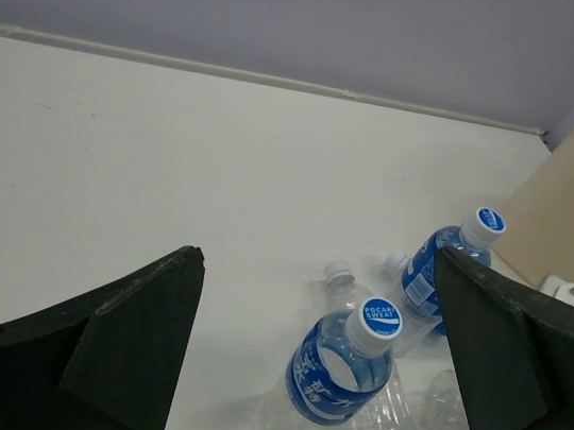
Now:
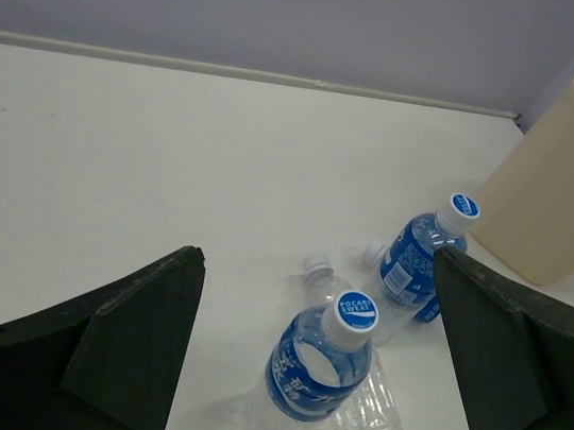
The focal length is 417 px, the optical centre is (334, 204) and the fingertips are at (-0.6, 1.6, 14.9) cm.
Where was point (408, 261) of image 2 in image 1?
[431, 273]
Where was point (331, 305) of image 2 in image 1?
[355, 310]
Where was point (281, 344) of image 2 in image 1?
[303, 346]
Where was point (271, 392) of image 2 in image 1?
[291, 393]
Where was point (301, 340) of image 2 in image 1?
[324, 343]
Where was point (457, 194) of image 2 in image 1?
[483, 208]
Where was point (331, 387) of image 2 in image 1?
[351, 391]
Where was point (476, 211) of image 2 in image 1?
[502, 226]
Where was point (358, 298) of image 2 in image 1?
[383, 305]
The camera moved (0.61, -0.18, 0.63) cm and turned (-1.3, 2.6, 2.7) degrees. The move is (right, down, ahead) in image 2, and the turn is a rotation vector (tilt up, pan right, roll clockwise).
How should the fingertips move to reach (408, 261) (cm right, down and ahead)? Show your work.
Same point in image 1: (431, 273)
Lens distortion: small
With the camera's turn undone = (431, 273) rotated by (1.3, -2.6, -2.7) degrees = (414, 259)
Parallax in x = 414 - 408 = 6 px, too small to triangulate
Depth ~ 37.9 cm
Right of the camera = (x - centre x) * depth / focal length = (408 - 334) * 37.9 / 417 = 6.7 cm
Down from the camera = (y - centre y) * depth / focal length = (261 - 204) * 37.9 / 417 = 5.2 cm
Offset = (right, down, depth) - fingertips = (6.7, 5.2, 37.9) - (-0.6, 1.6, 14.9) = (7.3, 3.6, 23.0) cm
Between the fingers? no
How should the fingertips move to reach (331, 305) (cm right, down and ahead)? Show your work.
Same point in image 1: (355, 310)
Lens distortion: small
With the camera's turn undone = (355, 310) rotated by (1.3, -2.6, -2.7) degrees = (341, 299)
Parallax in x = 341 - 331 = 10 px
Pixels from centre = 341 - 334 = 7 px
Depth = (focal length * move right - pixels from centre * move ahead) / parallax = (417 * 0.61 - 7 * 0.63) / 10 = (254.37 - 4.41) / 10 = 249.96 / 10 = 25.0 cm
Right of the camera = (x - centre x) * depth / focal length = (331 - 334) * 25.0 / 417 = -0.2 cm
Down from the camera = (y - centre y) * depth / focal length = (305 - 204) * 25.0 / 417 = 6.1 cm
Offset = (right, down, depth) - fingertips = (-0.2, 6.1, 25.0) - (-0.6, 1.6, 14.9) = (0.4, 4.5, 10.1) cm
Between the fingers? no
